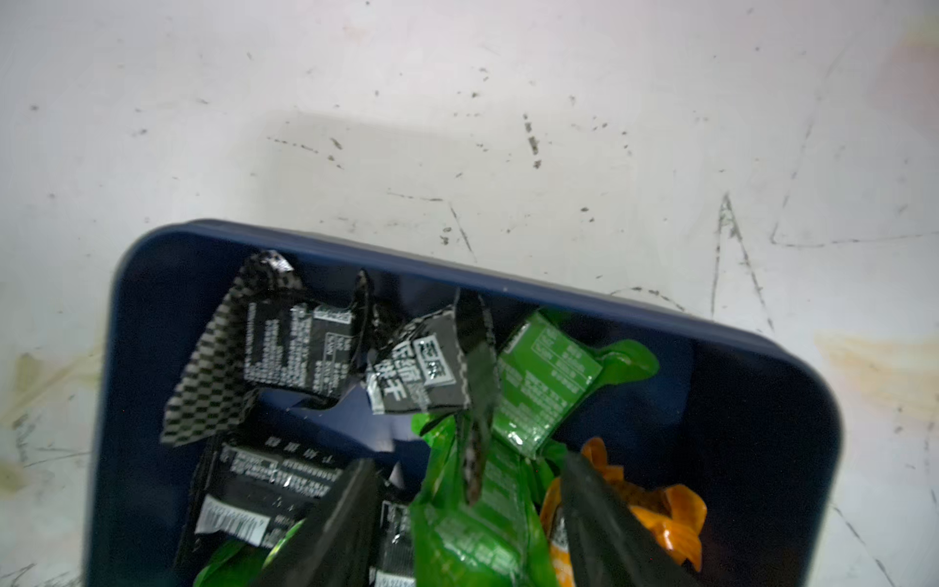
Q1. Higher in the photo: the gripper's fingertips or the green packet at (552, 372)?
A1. the green packet at (552, 372)

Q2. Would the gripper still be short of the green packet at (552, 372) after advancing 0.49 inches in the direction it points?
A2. yes

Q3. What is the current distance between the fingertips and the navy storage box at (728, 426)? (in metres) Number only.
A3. 0.090

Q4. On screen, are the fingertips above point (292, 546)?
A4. yes

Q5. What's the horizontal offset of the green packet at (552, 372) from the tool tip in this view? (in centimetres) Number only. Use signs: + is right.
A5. 3.0

